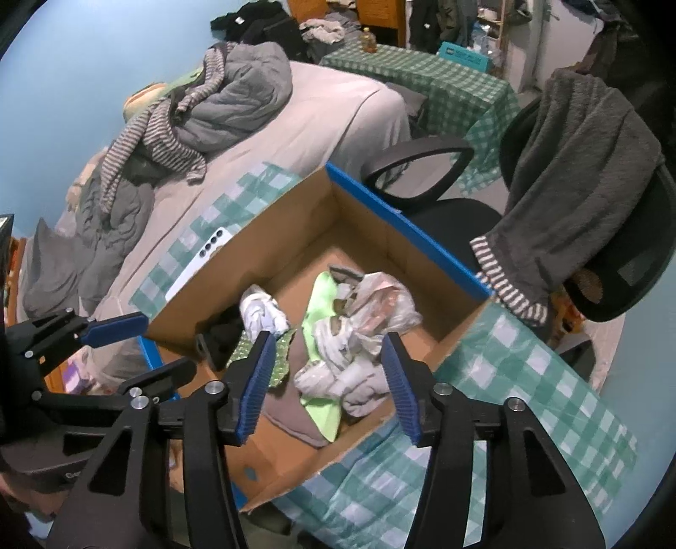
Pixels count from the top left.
### How far is the spot at pixel [199, 180] from me, looking through this camera? I need it in meters.
0.867

### which is nearer, the spot at pixel [411, 126] or the spot at pixel [334, 350]
spot at pixel [334, 350]

### Of the spot at pixel [230, 145] and the spot at pixel [280, 190], which one is farther from the camera?
spot at pixel [230, 145]

